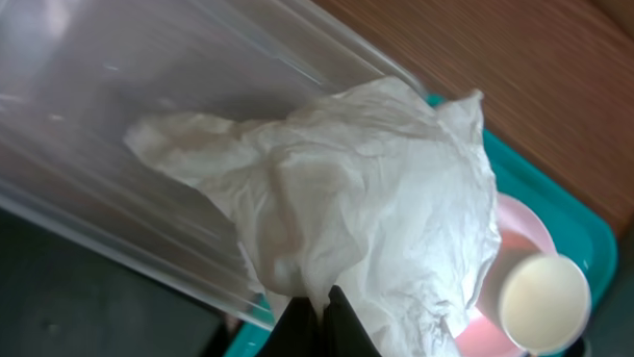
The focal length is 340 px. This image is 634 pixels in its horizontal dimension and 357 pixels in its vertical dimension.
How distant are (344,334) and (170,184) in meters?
0.266

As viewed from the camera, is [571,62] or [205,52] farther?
[571,62]

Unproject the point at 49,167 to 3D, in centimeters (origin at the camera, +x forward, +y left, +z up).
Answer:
(27.7, 22.0, 0.9)

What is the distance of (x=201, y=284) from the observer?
0.304m

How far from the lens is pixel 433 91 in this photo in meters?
0.326

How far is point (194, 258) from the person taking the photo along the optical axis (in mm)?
301

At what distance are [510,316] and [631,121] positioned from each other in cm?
28.4

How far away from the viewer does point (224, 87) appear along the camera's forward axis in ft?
0.968

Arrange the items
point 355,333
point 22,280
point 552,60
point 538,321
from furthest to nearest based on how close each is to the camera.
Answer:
1. point 552,60
2. point 22,280
3. point 538,321
4. point 355,333

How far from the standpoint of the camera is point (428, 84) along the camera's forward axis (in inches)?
12.78

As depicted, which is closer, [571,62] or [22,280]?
[22,280]

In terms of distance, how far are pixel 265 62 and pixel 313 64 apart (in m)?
0.042

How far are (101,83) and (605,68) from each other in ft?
1.615

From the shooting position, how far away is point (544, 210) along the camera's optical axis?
0.350 m

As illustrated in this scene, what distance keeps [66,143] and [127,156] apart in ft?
0.158

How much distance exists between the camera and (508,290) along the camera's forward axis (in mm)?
243

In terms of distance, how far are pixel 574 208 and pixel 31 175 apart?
50.8 cm

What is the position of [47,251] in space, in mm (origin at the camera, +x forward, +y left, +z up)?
(282, 225, -61)

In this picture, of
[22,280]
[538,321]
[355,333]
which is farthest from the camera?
[22,280]

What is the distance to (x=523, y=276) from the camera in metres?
0.247

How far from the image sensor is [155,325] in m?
0.299

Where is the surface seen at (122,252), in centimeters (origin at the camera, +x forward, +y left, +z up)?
(29.1, 16.8, -6.4)

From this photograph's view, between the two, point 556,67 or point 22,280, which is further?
point 556,67
